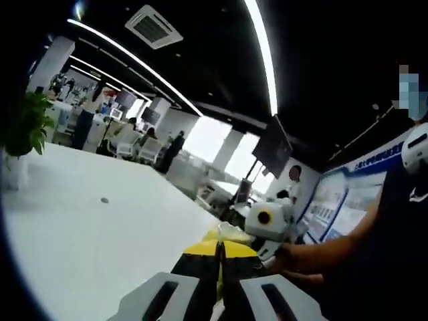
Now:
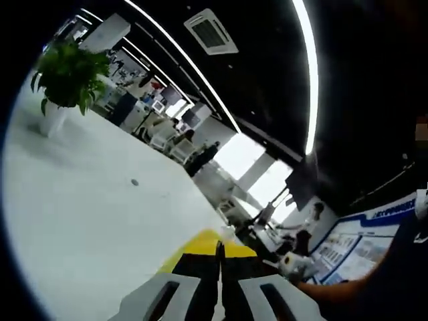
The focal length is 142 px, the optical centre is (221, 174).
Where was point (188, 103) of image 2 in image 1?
[145, 101]
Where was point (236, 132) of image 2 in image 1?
[198, 116]
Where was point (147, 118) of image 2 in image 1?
[109, 127]
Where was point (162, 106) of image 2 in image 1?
[120, 112]
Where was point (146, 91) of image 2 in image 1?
[101, 103]
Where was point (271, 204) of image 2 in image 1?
[246, 179]
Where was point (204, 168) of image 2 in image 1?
[176, 161]
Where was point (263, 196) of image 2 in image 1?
[240, 171]
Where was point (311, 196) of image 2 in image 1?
[286, 161]
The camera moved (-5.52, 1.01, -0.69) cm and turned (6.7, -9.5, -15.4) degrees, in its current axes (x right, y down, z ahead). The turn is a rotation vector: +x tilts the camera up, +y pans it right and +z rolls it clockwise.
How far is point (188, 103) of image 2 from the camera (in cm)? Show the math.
Match in image 1: (145, 101)
Lens distortion: too large to triangulate
Estimated depth ≈ 626.4 cm
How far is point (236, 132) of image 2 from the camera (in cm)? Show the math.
Match in image 1: (198, 116)
Lens distortion: small
With the camera's turn undone = (198, 116) rotated by (-6.7, 9.5, 15.4) degrees = (235, 134)
Disparity in y = 134 - 132 = 2 px, too small to triangulate
Estimated depth ≈ 596.6 cm
